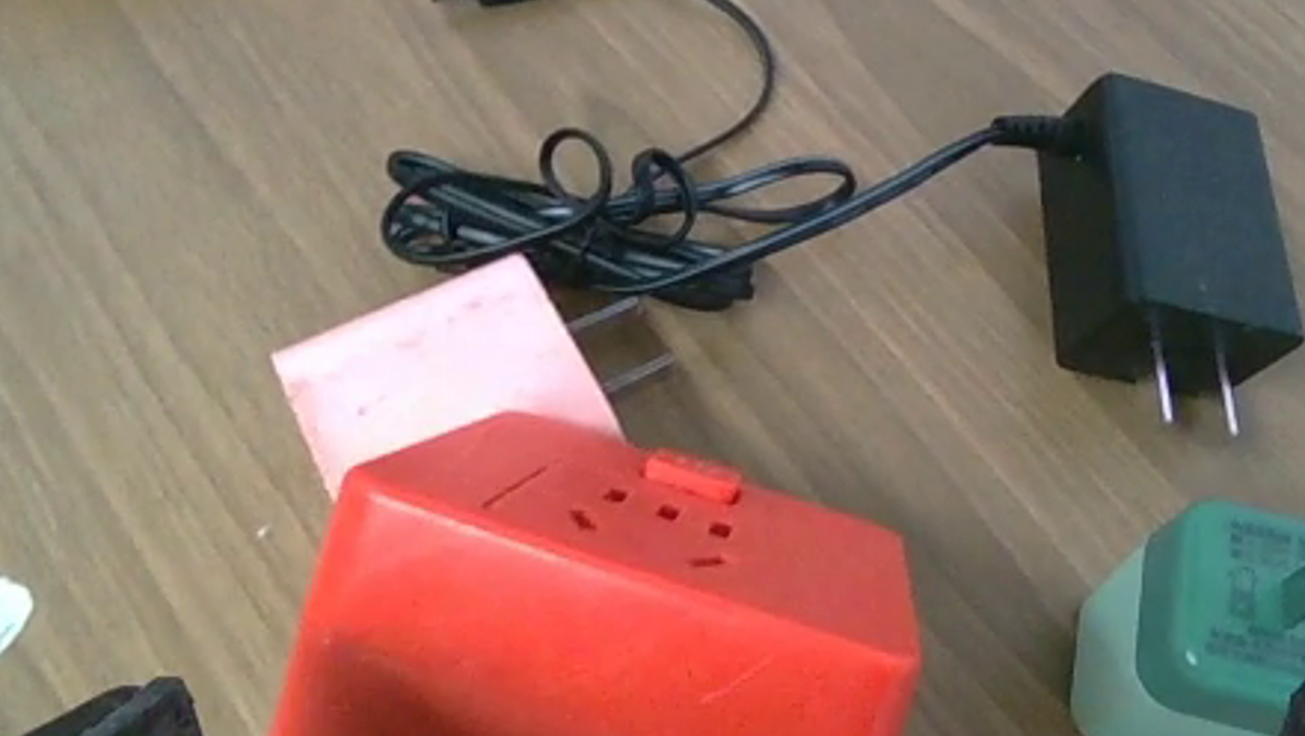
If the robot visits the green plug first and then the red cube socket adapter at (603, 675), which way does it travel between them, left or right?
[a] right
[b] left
[b] left
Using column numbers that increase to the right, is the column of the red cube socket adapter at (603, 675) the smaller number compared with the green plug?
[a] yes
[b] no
[a] yes
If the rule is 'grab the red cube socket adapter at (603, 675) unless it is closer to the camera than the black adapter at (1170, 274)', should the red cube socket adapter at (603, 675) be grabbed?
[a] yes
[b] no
[b] no
